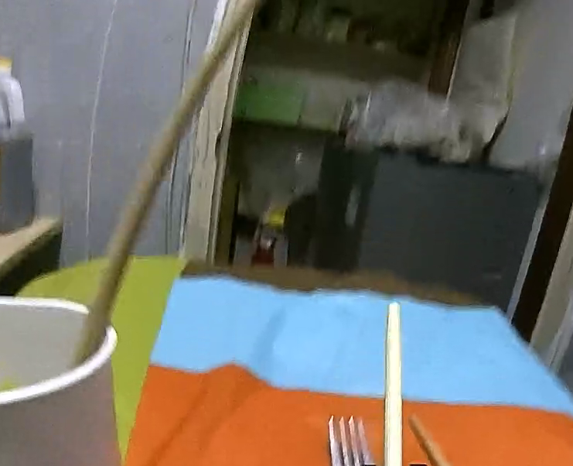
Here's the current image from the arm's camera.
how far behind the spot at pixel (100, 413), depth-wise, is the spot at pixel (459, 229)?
106.1 cm

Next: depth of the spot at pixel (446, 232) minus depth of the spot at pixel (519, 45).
-25.1 cm

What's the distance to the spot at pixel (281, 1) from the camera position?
183.9 cm

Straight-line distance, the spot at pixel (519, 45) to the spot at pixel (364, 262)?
97.9 cm

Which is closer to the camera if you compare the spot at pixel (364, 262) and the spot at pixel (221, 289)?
The spot at pixel (221, 289)

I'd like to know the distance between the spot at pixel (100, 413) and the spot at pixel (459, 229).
117.0 cm

